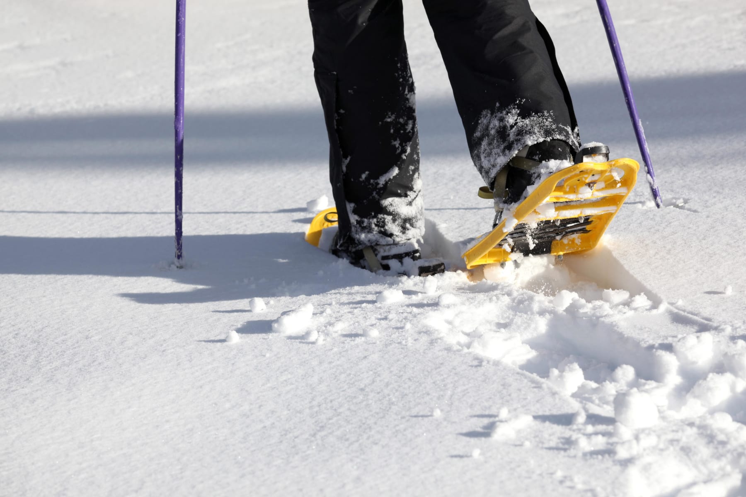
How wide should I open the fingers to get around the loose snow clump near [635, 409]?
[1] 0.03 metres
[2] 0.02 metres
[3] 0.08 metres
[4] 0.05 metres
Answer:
[3]
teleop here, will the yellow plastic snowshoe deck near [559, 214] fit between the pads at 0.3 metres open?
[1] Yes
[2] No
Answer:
[1]
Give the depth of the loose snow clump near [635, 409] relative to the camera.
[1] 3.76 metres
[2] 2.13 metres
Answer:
[2]
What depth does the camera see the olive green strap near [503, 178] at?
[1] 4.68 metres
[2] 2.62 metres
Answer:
[2]
